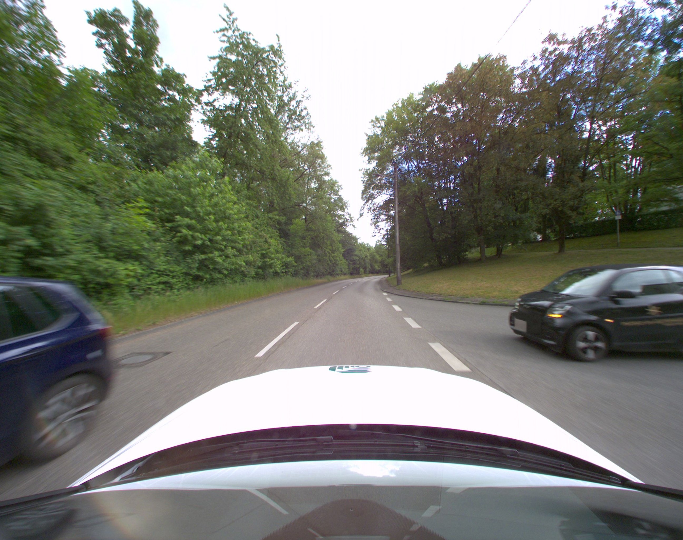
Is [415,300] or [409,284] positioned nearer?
[415,300]

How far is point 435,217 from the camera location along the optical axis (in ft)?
104

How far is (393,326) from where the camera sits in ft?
23.1

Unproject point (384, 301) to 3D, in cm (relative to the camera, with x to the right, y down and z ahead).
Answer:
(187, 161, 1263)

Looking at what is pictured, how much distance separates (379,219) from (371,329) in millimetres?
21413

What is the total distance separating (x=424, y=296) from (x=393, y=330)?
26.5 feet

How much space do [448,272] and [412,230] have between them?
246 inches

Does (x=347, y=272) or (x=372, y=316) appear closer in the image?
(x=372, y=316)

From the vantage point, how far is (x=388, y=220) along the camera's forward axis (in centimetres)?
2584

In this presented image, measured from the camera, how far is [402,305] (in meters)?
11.2

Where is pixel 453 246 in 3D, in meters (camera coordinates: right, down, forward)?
(11.11, -2.24, 26.53)

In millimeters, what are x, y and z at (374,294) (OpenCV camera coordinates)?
(1764, 1634, 16161)

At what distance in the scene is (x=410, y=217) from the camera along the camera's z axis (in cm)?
2753

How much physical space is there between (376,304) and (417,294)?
12.9 feet

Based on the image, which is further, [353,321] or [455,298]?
[455,298]

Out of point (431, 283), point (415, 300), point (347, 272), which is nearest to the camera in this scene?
point (415, 300)

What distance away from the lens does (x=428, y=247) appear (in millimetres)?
27140

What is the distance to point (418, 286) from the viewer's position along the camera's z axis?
17.0 m

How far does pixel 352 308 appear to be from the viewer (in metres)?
10.5

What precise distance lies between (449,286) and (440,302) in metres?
3.39

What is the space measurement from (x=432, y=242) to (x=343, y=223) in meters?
35.8

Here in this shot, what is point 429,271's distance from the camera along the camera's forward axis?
2844cm

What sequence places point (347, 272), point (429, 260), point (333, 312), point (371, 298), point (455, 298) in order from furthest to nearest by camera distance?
point (347, 272) → point (429, 260) → point (371, 298) → point (455, 298) → point (333, 312)
